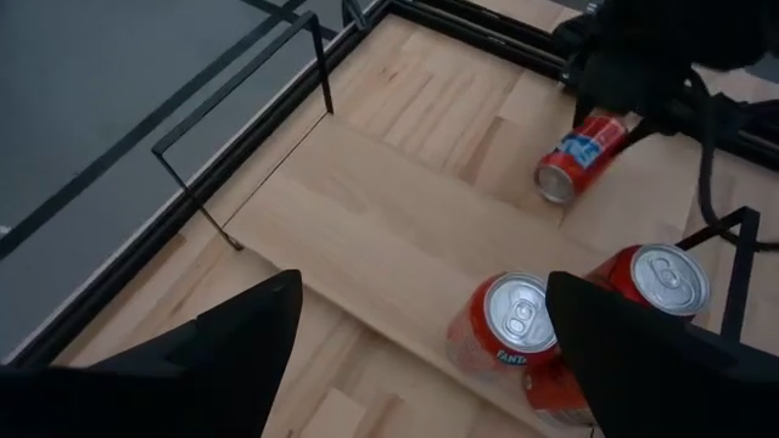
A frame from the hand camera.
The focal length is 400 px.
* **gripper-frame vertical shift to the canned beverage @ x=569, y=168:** 3.9 centimeters down
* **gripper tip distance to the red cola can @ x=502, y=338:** 16.8 centimeters
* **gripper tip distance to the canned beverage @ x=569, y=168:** 39.3 centimeters
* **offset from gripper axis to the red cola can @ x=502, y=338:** 6.1 centimeters right / 10.3 centimeters down
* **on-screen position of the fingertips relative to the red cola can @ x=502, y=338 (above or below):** above
